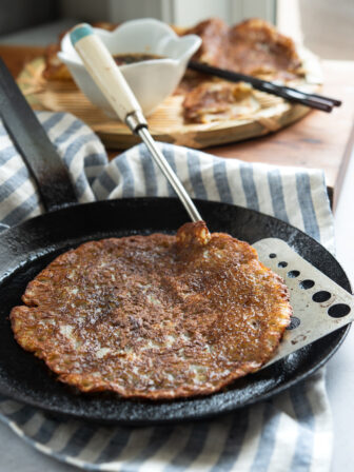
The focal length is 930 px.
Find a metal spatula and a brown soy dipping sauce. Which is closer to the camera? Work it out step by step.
Metal spatula: at (123, 101), depth ≈ 74.7 cm
Brown soy dipping sauce: at (135, 58), depth ≈ 90.6 cm
Comparison: 74.7 < 90.6
Closer: metal spatula
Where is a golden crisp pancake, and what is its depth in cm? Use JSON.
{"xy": [154, 314], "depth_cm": 61.3}
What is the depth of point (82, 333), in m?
0.602
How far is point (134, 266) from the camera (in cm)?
65.8
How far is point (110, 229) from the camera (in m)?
0.723
